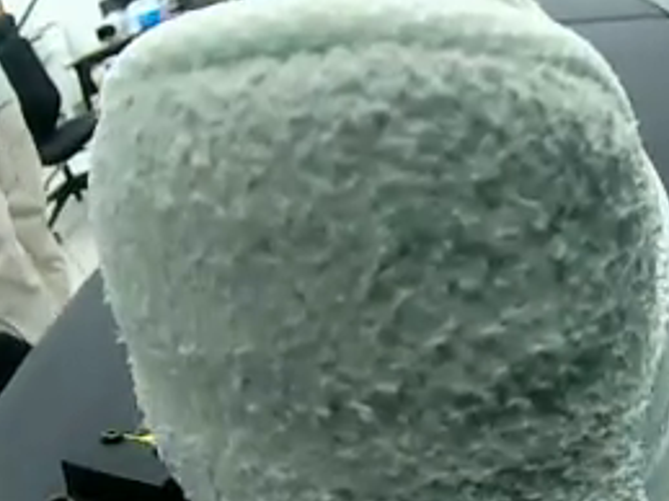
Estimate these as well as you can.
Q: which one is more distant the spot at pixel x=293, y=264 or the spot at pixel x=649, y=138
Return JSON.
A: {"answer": "spot at pixel x=649, y=138"}
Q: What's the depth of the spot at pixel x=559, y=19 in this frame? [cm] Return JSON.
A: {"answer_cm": 47.2}
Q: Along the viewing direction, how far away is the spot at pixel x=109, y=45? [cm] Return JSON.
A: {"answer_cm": 177.0}
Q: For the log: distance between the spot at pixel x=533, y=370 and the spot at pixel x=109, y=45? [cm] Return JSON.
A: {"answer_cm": 205.8}
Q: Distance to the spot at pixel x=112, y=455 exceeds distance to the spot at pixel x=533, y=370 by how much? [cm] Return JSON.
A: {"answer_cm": 3.7}
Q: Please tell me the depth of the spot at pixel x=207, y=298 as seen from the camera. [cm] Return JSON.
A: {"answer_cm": 4.8}
